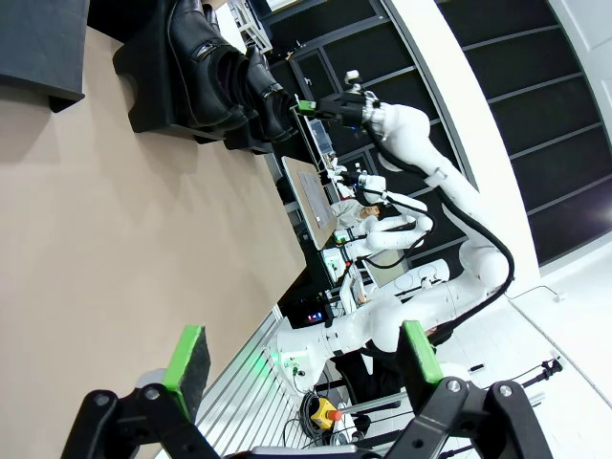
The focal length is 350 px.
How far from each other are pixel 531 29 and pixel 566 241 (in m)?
3.125

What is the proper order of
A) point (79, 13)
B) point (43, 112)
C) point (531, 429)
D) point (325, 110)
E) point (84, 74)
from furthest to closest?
point (325, 110) → point (84, 74) → point (43, 112) → point (79, 13) → point (531, 429)

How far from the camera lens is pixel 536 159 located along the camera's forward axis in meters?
3.874

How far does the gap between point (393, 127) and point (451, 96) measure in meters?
3.992

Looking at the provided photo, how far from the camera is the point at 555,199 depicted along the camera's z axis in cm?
386.0

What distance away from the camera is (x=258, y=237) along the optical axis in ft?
2.785

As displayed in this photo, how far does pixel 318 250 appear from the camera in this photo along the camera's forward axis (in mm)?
2037

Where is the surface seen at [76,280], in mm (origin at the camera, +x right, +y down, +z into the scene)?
(-232, 46, 296)

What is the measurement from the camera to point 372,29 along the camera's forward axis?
4479 millimetres

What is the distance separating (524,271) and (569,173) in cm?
153.4

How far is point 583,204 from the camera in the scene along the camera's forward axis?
3748mm

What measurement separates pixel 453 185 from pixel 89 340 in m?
0.790

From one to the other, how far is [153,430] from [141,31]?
0.579 metres

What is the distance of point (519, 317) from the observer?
11.676ft

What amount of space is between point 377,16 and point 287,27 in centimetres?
142.6

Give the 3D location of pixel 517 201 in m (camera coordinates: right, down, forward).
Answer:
(2.801, -0.444, 3.961)

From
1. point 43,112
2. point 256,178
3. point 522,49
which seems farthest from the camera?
point 522,49

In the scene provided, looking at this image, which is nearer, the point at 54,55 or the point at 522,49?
the point at 54,55

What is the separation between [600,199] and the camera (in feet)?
12.027

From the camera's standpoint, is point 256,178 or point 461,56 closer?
point 256,178

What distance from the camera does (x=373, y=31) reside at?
4479 millimetres

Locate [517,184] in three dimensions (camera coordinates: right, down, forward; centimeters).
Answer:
(283.1, -67.8, 398.3)

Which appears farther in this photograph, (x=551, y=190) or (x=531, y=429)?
(x=551, y=190)
